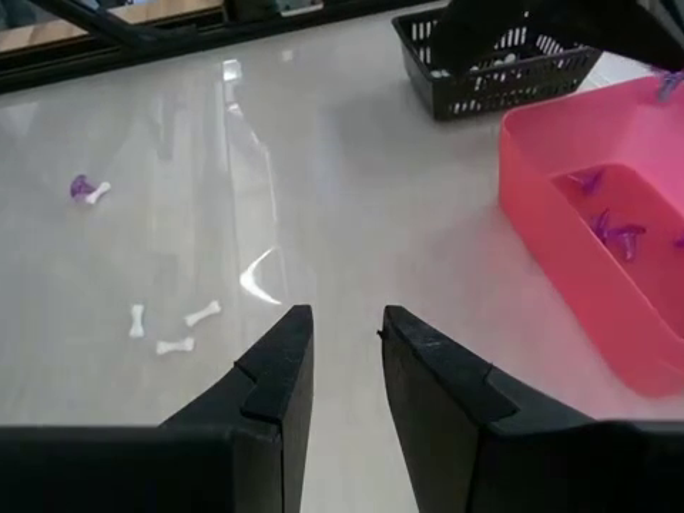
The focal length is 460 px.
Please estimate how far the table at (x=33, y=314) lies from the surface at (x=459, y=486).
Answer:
34.2 cm.
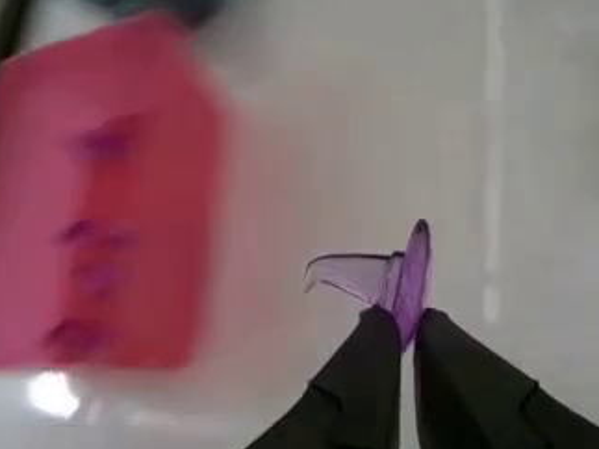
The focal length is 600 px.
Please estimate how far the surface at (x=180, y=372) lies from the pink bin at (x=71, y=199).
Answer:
14.2 cm.
